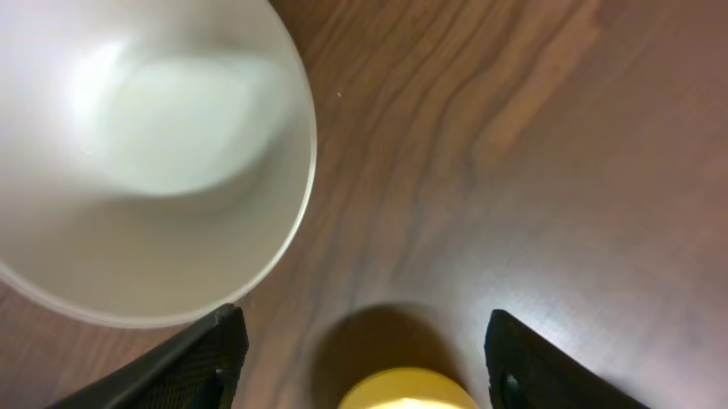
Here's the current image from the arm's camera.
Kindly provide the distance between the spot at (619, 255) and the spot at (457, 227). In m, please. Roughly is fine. 0.10m
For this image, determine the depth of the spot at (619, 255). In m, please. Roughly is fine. 0.22m
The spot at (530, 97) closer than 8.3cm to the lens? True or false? false
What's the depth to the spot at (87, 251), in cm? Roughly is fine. 19cm
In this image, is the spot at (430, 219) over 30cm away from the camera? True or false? false
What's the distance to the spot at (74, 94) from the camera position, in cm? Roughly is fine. 20cm
